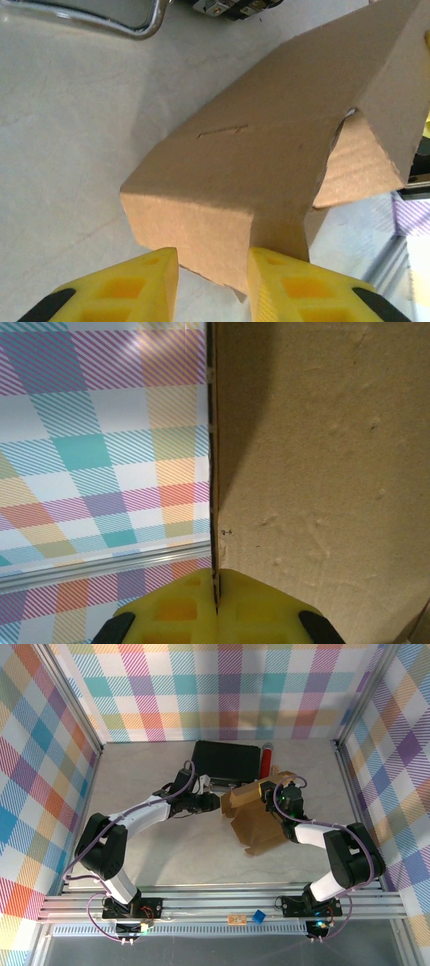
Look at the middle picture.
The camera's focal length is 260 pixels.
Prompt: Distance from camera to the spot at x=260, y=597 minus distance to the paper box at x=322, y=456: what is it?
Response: -2.8 cm

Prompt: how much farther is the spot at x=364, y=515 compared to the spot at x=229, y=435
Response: 2.8 cm

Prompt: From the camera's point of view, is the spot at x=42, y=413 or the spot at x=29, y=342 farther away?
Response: the spot at x=42, y=413

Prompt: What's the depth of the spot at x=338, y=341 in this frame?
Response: 8.3 cm

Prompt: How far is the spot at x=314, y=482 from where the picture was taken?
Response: 10.5 cm

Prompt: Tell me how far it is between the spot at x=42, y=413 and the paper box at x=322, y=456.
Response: 46.9 cm

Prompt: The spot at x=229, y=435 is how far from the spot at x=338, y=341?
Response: 4.5 cm

